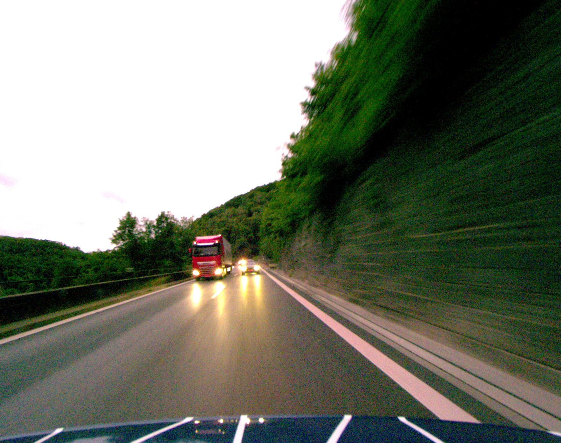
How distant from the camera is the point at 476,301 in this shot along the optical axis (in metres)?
4.60

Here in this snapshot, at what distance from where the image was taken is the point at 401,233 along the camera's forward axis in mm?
7469

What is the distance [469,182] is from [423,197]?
132 cm

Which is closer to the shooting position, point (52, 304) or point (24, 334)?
point (24, 334)

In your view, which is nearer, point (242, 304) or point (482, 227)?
point (482, 227)

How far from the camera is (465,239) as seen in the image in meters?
5.21

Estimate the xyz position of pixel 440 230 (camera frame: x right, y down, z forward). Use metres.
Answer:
(2.84, 0.20, 5.99)

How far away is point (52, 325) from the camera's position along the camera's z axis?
24.8ft

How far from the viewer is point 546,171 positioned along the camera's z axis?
4.20m

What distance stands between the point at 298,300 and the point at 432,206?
248 inches

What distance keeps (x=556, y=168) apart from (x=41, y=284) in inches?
463

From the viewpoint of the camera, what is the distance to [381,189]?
30.9 ft

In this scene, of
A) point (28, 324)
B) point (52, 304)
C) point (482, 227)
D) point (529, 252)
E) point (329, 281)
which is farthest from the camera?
point (329, 281)

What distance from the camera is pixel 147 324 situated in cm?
774

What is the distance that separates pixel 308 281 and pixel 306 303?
19.8 ft

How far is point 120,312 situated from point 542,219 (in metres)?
10.9

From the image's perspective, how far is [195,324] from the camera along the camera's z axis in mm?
7708

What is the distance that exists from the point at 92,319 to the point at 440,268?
30.4 ft

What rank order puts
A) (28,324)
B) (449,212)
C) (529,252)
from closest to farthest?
1. (529,252)
2. (449,212)
3. (28,324)

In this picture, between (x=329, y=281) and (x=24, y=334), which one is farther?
(x=329, y=281)

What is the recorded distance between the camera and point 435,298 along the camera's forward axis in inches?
214

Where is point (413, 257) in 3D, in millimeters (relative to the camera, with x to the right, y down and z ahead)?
(2655, 761, 6588)

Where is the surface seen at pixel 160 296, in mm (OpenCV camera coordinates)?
(-6097, 3748, 14486)
